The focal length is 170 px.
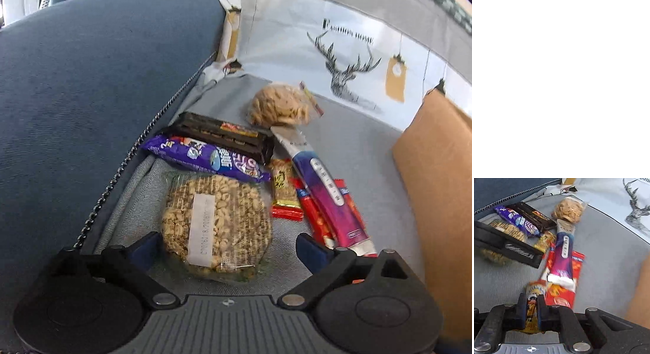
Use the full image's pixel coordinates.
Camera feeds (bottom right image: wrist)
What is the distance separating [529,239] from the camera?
303mm

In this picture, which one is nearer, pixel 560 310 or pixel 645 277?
pixel 560 310

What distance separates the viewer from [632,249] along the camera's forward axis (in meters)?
0.375

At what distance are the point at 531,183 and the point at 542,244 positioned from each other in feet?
0.623

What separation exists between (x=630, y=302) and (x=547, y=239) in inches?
7.51

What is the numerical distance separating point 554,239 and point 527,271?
9.0cm

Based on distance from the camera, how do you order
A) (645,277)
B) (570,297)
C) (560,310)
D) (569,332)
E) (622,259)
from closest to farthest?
(569,332)
(560,310)
(570,297)
(645,277)
(622,259)

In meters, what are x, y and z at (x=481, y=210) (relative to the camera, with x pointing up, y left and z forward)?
(0.107, 0.150, 0.280)

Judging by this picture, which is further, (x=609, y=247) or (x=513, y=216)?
(x=609, y=247)

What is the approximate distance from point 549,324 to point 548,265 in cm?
18.0

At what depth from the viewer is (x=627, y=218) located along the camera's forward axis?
47.6 centimetres

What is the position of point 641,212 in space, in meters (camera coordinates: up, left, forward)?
(0.168, -0.267, 0.490)

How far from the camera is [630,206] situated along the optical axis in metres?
0.495

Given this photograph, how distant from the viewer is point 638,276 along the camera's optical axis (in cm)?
32.5

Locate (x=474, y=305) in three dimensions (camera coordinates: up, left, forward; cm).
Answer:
(-5.4, 11.4, 19.7)

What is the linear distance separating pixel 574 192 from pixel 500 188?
10.90 inches

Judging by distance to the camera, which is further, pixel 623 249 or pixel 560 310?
pixel 623 249

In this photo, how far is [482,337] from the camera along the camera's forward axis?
0.060 metres

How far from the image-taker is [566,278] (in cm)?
25.0

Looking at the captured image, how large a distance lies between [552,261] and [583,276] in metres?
0.061

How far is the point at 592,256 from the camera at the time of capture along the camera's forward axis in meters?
0.322

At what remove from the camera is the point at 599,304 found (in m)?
0.259

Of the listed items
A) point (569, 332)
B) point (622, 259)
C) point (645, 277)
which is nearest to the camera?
point (569, 332)
